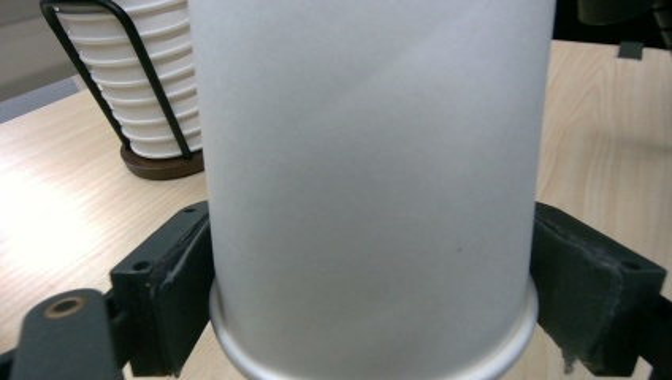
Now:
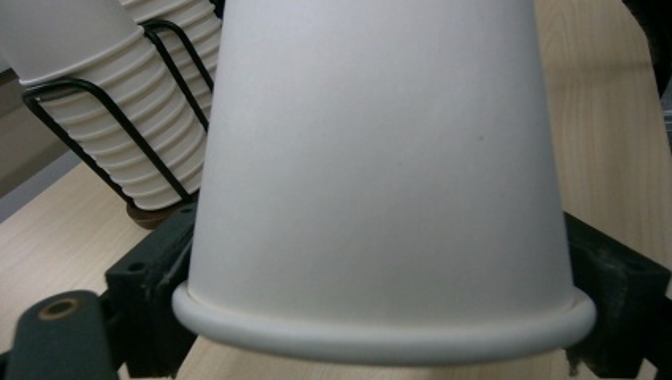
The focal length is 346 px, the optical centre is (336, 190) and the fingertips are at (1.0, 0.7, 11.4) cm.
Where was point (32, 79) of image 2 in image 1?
out of view
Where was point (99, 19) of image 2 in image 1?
out of view
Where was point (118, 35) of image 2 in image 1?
out of view
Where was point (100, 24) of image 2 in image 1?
out of view
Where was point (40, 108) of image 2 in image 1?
[56, 19]
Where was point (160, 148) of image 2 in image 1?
[174, 95]
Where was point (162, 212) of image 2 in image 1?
[158, 163]
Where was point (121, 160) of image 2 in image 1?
[129, 97]
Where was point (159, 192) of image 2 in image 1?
[160, 141]
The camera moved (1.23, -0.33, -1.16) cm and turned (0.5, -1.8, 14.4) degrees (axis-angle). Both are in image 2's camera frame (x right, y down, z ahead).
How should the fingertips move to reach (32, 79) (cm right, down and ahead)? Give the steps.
Match in image 1: out of view, so can't triangulate
Estimated depth ≈ 21.9 cm
Right of the camera ≈ -19.5 cm
Down from the camera ≈ -7.1 cm
Offset = (right, down, depth) - fingertips = (-19.5, -7.1, 21.9) - (1.0, 0.7, 11.4) = (-20.5, -7.8, 10.5) cm
Would the fingertips close on that exact spot? no
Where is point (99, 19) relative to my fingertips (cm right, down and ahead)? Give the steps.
Match in image 1: out of view, so can't triangulate
Estimated depth ≈ 21.5 cm
Right of the camera ≈ -14.9 cm
Down from the camera ≈ -10.8 cm
Offset = (right, down, depth) - fingertips = (-14.9, -10.8, 21.5) - (1.0, 0.7, 11.4) = (-15.9, -11.5, 10.1) cm
Would the fingertips close on that exact spot? no
